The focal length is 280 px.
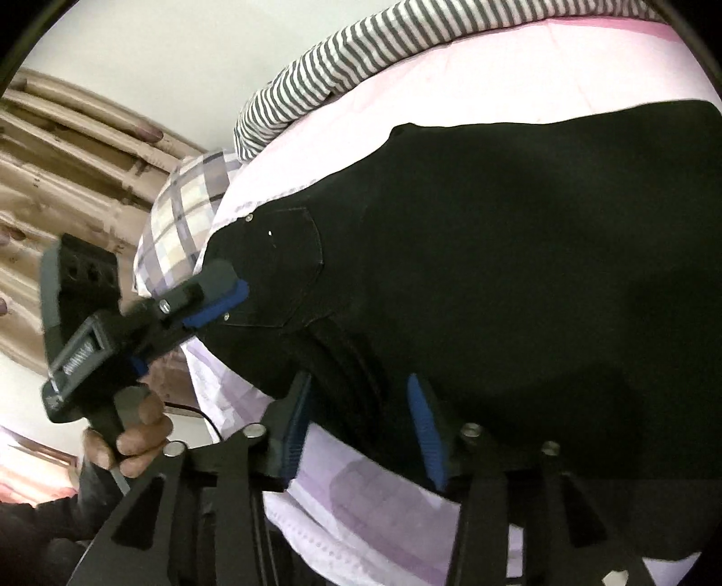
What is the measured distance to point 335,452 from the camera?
15.0 cm

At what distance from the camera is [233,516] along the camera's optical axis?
43 mm

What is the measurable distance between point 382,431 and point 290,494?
0.255 feet

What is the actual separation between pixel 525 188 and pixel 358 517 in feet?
0.669

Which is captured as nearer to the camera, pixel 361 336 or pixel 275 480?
pixel 275 480

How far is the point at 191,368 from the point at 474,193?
1.330 ft

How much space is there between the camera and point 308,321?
20.5 cm

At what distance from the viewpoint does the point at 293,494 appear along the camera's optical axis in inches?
5.61

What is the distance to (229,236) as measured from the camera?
30.4 cm

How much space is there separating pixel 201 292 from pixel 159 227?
73.9cm

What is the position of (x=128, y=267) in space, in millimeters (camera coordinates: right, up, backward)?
(-868, 143, -773)

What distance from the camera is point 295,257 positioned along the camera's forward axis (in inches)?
9.66

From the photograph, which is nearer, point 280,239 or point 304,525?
point 304,525

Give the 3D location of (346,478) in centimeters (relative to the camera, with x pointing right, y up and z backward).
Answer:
(-0.7, -9.9, -13.8)

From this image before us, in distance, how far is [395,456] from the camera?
5.13 inches

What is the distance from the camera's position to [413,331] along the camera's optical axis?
0.149 m

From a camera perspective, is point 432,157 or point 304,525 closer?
point 304,525
